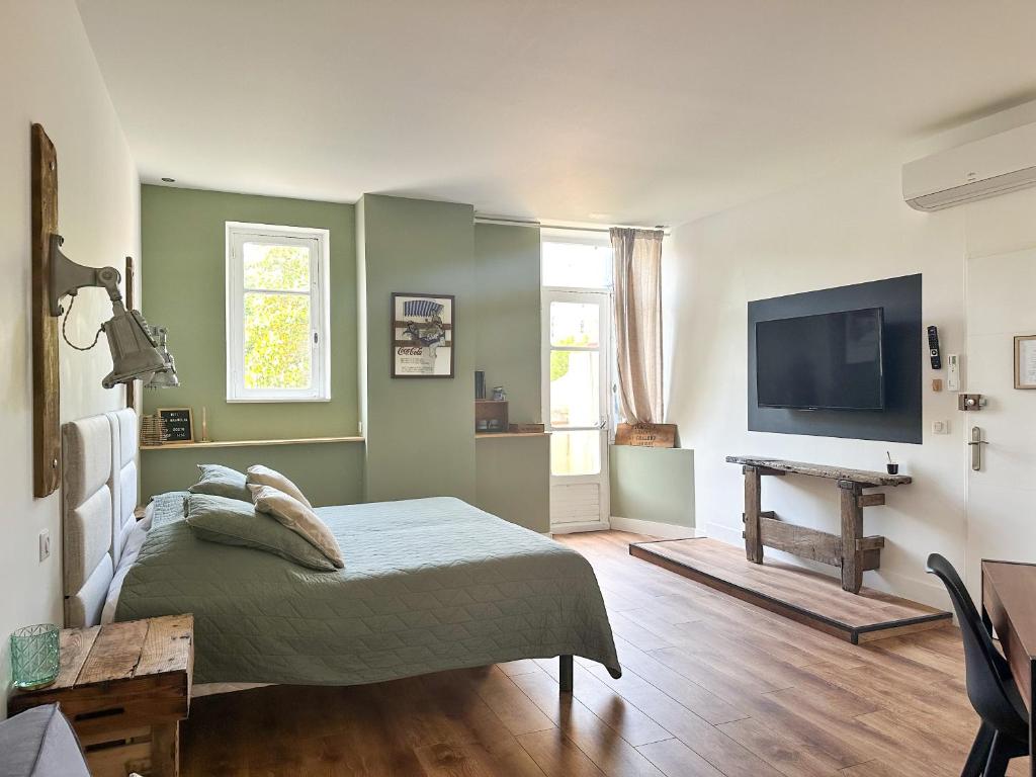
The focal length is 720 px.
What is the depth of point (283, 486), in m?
3.635
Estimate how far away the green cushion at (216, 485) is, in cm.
347.5
